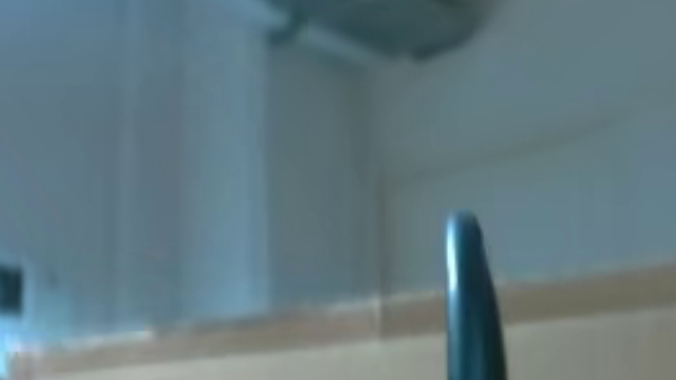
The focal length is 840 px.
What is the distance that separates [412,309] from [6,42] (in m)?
2.208

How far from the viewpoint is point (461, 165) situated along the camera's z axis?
214.6cm

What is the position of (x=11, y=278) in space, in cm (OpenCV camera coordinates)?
(-90.2, 25.2, 249.5)

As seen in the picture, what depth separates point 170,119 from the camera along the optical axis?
2450 millimetres

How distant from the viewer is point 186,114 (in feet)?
7.920

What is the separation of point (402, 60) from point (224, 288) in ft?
2.551

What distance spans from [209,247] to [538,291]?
1.798 meters

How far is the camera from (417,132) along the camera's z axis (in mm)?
2258

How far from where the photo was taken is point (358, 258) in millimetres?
2266

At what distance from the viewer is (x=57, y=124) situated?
8.352 feet

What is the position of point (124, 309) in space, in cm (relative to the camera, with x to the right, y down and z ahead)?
(-57.2, 33.0, 238.8)

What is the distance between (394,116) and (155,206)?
0.707 metres

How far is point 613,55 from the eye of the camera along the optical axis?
6.177 feet

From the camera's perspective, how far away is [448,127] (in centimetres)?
218.9

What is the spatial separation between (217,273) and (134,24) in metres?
0.811

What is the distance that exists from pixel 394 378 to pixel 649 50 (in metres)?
1.460

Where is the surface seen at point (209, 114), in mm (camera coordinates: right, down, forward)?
(-336, -203, 2345)

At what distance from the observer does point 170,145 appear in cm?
243.1
